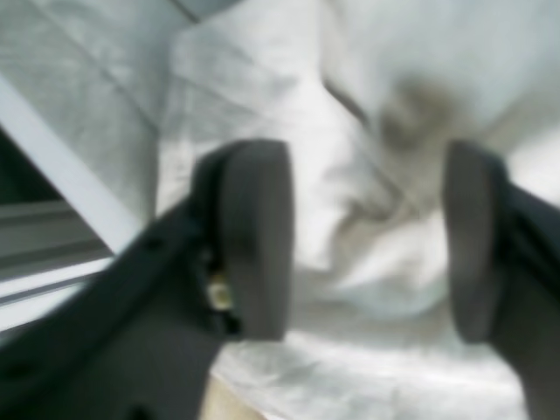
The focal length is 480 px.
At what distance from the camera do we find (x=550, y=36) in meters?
0.152

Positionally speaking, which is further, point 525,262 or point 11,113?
point 11,113

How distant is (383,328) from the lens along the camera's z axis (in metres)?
0.184

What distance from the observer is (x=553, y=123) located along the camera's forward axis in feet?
0.499

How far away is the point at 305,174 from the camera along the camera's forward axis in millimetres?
178

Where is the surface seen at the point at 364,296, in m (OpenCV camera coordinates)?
(0.033, 0.033, 0.181)

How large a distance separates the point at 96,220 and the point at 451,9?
0.654 ft

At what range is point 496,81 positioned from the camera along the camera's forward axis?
0.528 feet

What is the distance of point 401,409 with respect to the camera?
19.6 cm

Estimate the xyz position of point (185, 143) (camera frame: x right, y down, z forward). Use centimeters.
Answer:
(-3.8, -2.8, 21.2)

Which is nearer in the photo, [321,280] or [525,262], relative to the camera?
[525,262]

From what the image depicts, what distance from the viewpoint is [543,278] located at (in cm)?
7.3

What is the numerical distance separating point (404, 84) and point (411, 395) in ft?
0.410

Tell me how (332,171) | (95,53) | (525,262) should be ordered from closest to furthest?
1. (525,262)
2. (332,171)
3. (95,53)

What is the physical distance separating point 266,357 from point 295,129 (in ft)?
0.339

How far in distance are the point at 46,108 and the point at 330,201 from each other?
0.566 ft

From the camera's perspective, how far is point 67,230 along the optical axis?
13.36 inches

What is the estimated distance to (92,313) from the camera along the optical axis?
73 millimetres

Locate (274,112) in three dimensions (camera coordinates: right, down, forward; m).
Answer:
(-0.001, -0.038, 0.187)

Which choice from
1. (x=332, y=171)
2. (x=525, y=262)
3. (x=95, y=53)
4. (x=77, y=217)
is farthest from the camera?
(x=77, y=217)

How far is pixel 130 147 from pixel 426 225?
151 mm

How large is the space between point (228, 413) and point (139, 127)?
1.074 meters
